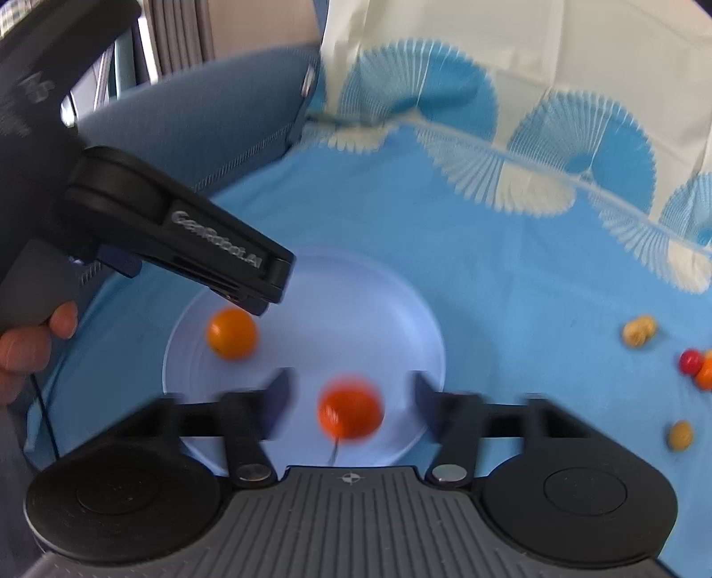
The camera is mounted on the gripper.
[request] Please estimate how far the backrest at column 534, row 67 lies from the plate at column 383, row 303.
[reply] roughly 429 mm
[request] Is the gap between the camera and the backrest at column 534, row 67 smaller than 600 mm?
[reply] yes
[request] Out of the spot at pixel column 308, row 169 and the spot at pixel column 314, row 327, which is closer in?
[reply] the spot at pixel column 314, row 327
